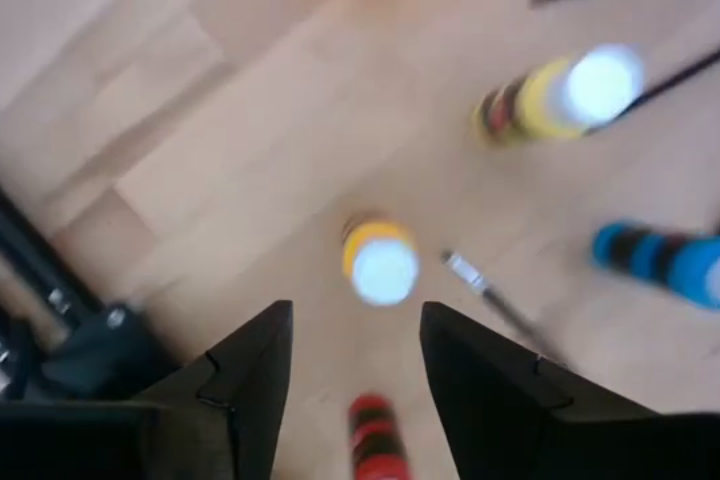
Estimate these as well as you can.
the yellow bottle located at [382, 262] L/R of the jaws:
Right.
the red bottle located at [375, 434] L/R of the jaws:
Right.
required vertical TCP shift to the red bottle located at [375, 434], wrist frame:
5 inches down.
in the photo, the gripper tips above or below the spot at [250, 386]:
Above.
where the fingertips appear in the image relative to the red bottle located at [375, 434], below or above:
Above.
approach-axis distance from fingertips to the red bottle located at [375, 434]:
4 inches.
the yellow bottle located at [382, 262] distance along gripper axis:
3 inches.
